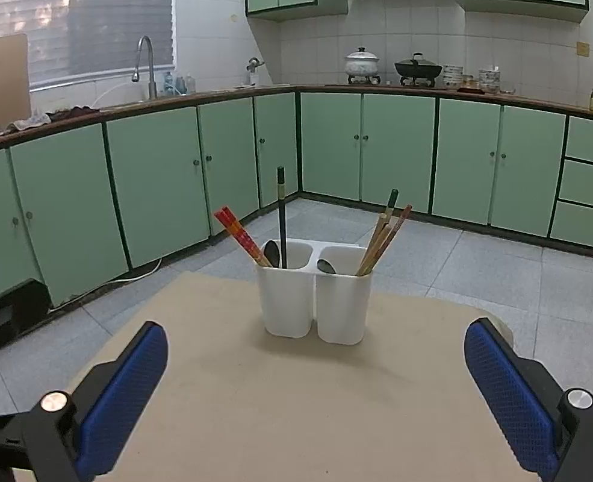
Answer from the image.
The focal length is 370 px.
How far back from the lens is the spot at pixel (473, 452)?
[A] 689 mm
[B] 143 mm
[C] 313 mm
C
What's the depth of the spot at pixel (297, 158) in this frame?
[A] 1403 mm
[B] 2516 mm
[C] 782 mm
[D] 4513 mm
B
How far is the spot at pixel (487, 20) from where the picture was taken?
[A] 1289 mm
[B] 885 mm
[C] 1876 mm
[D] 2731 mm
C
